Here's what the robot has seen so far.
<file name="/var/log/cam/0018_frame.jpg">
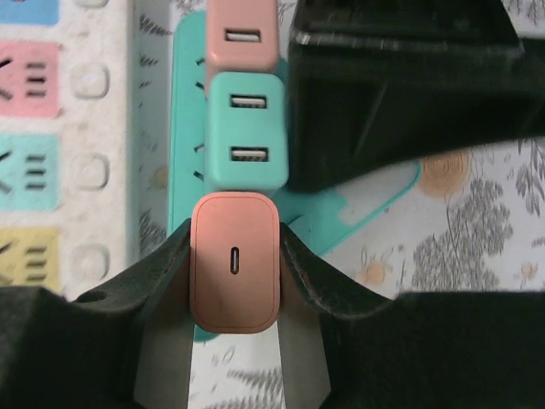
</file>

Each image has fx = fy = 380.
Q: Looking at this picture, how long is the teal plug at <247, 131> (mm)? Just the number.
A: 39
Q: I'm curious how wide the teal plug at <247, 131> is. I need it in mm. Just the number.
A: 25
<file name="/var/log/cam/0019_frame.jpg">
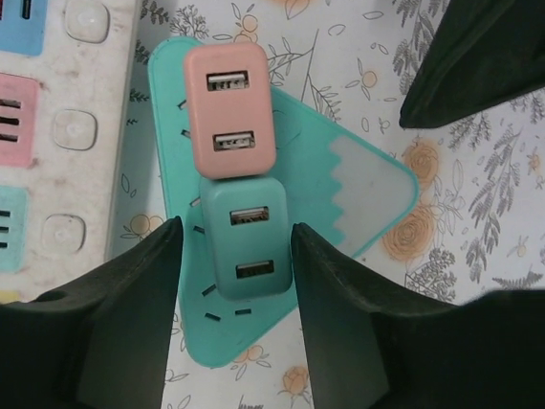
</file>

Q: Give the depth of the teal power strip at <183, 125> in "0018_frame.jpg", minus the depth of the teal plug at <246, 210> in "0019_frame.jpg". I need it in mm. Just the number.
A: 51
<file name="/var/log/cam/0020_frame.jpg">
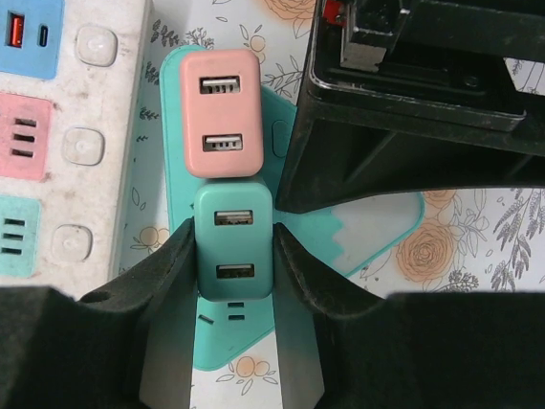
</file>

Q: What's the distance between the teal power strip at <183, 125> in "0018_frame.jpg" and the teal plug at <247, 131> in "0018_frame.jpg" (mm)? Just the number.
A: 58
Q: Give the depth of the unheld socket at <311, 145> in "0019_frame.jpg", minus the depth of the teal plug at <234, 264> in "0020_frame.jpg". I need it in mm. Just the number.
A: 40
